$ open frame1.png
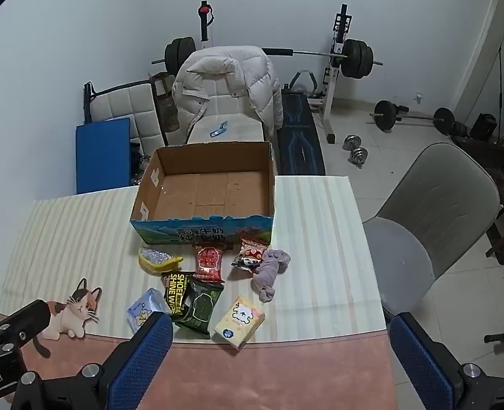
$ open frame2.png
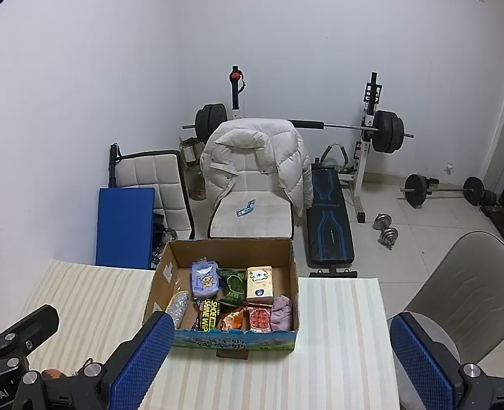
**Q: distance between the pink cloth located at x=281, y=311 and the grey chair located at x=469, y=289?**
67.8 centimetres

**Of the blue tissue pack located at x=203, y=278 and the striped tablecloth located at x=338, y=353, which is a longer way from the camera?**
The blue tissue pack

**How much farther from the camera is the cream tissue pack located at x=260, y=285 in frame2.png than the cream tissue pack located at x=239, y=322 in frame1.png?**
12.8 centimetres

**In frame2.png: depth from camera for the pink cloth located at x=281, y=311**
53.6 centimetres

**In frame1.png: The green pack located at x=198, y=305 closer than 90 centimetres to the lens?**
Yes

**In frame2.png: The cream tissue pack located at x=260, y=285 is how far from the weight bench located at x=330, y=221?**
118.6 centimetres

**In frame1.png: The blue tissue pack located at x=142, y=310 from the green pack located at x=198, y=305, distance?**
13.2 centimetres

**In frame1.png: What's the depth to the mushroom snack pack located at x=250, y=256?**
57.6 centimetres

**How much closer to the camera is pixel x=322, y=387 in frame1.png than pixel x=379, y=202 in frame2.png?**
164.7 centimetres

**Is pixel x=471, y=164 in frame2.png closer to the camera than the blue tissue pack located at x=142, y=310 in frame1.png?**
No

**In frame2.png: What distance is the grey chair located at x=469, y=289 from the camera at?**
62.0 centimetres

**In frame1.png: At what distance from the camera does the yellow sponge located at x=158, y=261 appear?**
57.5 centimetres

